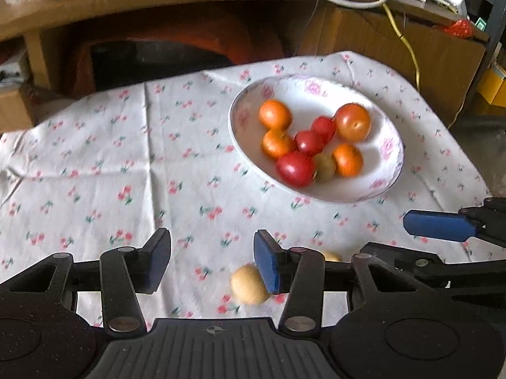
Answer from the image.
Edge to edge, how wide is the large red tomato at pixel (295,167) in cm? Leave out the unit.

3.1

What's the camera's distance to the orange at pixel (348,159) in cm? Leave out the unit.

25.6

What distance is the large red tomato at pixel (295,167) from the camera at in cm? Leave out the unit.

24.3

